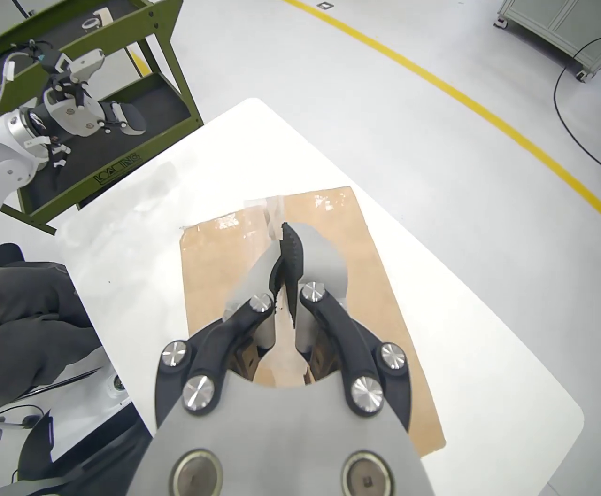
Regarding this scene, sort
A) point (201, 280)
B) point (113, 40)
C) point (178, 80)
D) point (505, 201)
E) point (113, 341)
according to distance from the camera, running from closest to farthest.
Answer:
1. point (201, 280)
2. point (113, 341)
3. point (113, 40)
4. point (178, 80)
5. point (505, 201)

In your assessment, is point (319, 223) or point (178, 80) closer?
point (319, 223)

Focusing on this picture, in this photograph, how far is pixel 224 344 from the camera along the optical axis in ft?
0.230

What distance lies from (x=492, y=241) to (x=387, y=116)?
901 mm

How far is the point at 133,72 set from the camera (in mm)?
1405

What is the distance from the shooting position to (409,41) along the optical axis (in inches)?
61.98

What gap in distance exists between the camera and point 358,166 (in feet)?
3.913

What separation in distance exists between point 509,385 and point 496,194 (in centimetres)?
117.9

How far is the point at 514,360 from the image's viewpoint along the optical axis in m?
0.356

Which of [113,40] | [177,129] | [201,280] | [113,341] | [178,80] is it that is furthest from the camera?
[177,129]

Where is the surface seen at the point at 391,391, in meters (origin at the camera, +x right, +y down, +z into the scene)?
(0.029, 0.044, 0.061)

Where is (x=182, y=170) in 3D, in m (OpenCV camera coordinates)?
(-0.250, -0.154, 0.517)

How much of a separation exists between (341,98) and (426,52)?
87.4 cm

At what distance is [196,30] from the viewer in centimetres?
167.3

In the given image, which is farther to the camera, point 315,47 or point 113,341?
point 315,47

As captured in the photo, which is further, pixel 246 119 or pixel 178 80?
pixel 178 80

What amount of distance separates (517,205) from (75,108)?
1.729 meters

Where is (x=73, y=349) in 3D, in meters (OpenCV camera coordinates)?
(-0.606, 0.317, 0.586)

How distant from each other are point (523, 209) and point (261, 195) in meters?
1.458

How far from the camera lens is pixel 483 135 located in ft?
4.140

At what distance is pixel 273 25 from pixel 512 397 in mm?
2406

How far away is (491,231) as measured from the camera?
1054 mm

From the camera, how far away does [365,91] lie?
1386 mm
